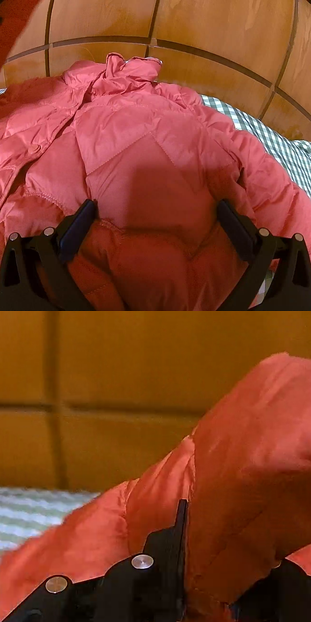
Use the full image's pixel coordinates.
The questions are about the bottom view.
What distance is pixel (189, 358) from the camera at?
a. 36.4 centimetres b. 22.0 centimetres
a
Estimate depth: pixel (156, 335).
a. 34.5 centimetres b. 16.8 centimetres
a
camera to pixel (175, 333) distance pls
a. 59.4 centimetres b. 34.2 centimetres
b
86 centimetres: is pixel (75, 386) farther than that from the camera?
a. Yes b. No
b
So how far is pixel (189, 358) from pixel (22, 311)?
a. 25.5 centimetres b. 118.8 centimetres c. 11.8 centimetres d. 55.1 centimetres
a
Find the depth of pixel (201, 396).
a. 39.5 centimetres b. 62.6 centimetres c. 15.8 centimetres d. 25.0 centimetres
a
